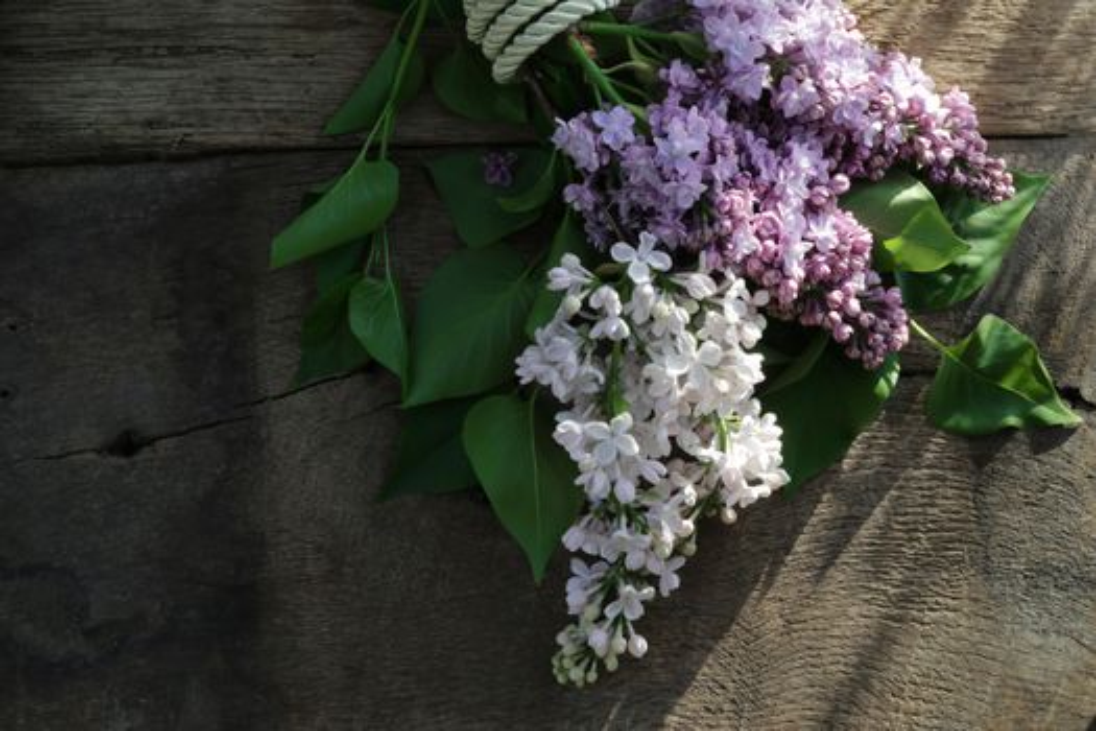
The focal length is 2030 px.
Tell me the distance from the camera to the green stem at x=623, y=30. Roughly is fine. Spell it out.
Answer: sixty-nine centimetres
Give the depth of the green leaf at x=522, y=475 relative to the camera. Roughly is fine. Spell it out.
Answer: sixty-nine centimetres
What is the direct line distance between point x=796, y=297 and the green stem at x=623, y=30? Roughly is fine. Spell it out.
Answer: eleven centimetres
